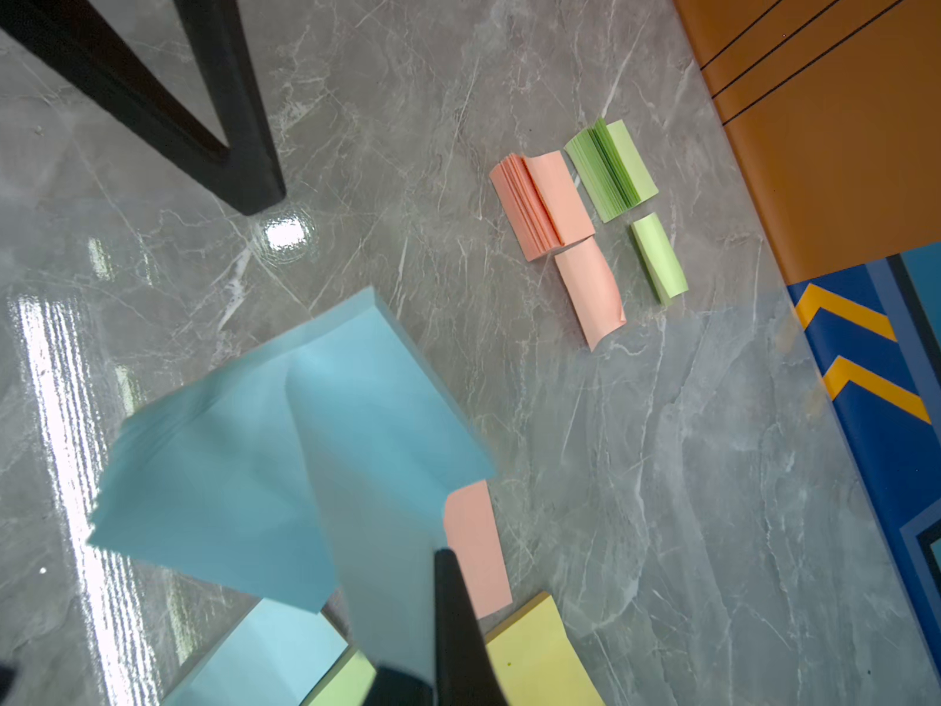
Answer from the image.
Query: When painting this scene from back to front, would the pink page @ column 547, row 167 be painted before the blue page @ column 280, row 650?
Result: yes
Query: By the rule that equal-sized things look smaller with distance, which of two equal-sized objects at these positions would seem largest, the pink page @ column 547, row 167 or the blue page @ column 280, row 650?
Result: the blue page
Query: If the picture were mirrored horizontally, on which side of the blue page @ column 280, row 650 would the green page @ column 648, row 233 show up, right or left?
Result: left
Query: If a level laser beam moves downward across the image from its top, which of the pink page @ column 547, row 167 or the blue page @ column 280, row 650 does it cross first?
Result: the pink page
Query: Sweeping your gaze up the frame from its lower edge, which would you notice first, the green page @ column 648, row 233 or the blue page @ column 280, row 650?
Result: the blue page
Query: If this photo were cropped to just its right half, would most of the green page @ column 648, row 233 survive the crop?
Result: yes
